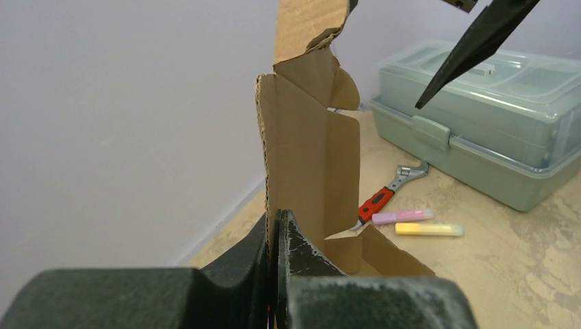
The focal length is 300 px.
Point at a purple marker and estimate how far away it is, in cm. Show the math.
Location: (384, 218)
Edge pixels: (372, 219), (433, 213)
Span in the image = √((433 − 372)² + (219 − 213)²) = 61 px
Actual span ≈ 12.1 cm
Distance from the camera = focal length × actual span ÷ span in the image = 300 × 12.1 ÷ 61 = 59.5 cm
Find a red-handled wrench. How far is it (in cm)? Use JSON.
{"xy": [408, 174], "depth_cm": 67.6}
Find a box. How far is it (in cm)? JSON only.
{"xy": [495, 130], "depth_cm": 50.6}
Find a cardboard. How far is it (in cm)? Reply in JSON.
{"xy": [309, 135], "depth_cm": 19.4}
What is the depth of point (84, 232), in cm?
52.3
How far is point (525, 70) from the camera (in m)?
0.526
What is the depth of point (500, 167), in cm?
51.2
